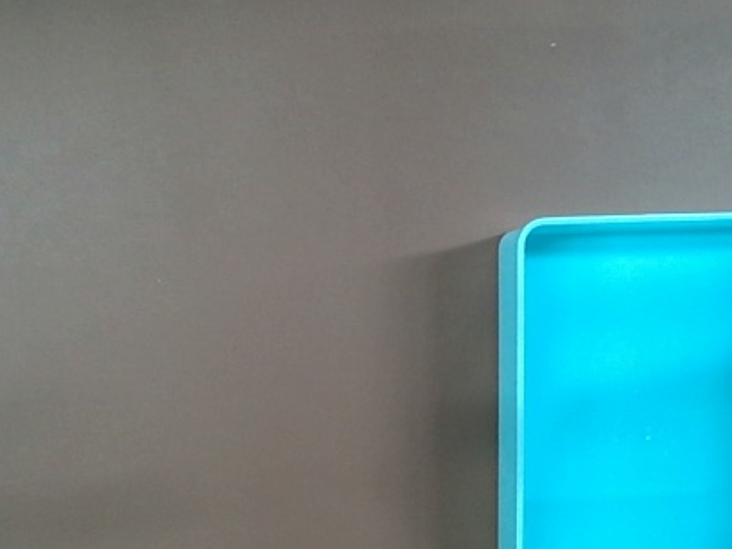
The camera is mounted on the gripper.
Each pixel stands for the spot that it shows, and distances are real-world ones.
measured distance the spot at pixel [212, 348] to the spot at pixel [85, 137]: 167 mm.
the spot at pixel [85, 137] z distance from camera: 482 mm.
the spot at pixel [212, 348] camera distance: 494 mm.
